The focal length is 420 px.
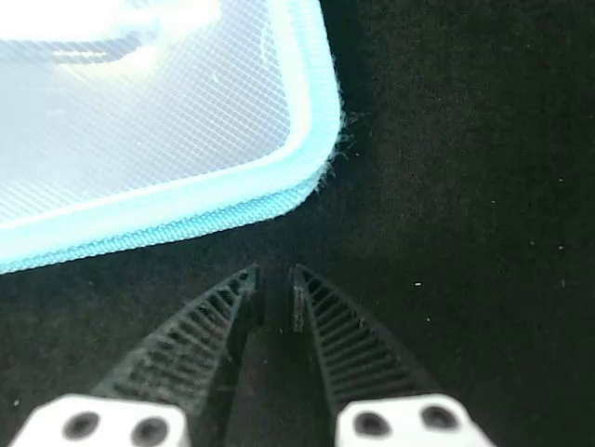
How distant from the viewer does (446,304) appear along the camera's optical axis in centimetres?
15.4

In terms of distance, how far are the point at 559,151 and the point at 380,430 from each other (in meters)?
0.13

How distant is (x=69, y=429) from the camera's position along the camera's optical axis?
0.242ft

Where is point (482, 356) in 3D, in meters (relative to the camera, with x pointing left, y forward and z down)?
(-0.069, 0.153, 0.049)

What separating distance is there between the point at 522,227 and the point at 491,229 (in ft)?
0.04

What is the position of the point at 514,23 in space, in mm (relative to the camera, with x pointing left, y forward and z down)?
(-84, 159, -73)

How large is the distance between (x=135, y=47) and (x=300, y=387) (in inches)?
5.40

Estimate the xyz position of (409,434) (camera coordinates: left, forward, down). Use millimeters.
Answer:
(-20, 73, 37)

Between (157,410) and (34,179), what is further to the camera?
(34,179)

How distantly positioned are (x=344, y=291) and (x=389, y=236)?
0.085 feet

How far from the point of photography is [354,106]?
158 mm

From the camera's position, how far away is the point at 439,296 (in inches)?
6.07

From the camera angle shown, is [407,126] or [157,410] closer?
[157,410]

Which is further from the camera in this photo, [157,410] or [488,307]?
[488,307]

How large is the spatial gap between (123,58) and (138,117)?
0.073 feet

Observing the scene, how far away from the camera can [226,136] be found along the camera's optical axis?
0.15 metres

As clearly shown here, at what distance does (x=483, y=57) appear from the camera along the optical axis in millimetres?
159

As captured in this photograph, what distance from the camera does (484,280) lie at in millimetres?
154

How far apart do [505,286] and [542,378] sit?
0.116 feet

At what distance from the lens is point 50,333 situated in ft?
0.50

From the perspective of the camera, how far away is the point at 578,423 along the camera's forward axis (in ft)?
0.50
